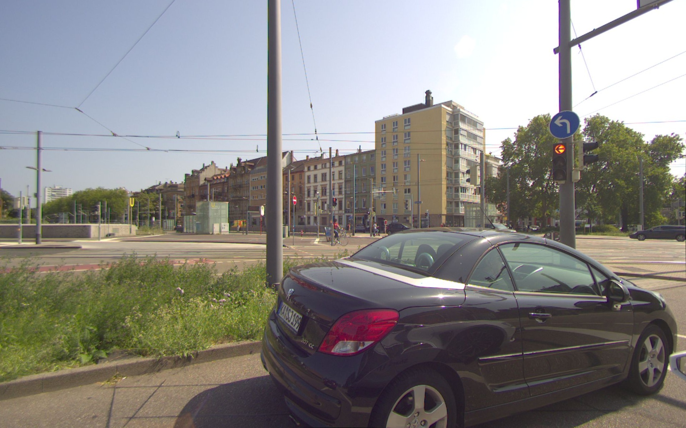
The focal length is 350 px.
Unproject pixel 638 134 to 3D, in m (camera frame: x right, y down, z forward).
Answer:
(54.40, -14.62, 65.42)

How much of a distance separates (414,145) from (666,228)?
41.9 meters

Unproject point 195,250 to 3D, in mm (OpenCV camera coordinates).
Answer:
(-7628, 1648, 17878)

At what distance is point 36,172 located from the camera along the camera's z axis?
23.0 metres

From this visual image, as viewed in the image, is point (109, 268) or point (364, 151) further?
point (364, 151)

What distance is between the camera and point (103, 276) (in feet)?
18.8

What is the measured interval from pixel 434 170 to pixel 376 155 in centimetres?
1434

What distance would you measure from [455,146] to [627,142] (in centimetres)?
3116

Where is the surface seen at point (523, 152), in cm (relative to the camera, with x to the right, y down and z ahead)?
(3136, -1093, 6208)

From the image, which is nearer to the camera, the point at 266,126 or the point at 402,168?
the point at 266,126

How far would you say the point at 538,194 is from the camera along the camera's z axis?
5983cm

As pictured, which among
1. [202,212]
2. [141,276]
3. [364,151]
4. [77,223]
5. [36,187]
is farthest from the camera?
[364,151]

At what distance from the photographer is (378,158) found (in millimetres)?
74615

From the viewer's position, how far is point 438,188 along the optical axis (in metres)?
65.1

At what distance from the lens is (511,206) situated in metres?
58.2

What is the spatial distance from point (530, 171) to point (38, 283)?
222 ft

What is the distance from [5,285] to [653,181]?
3051 inches

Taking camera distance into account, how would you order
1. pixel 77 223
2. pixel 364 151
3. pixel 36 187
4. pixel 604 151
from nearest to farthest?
pixel 36 187, pixel 77 223, pixel 604 151, pixel 364 151

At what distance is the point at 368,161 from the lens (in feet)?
251

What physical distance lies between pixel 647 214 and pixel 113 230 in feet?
282

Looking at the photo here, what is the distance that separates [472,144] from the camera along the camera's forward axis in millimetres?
72135

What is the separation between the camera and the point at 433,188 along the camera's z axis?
65744 mm
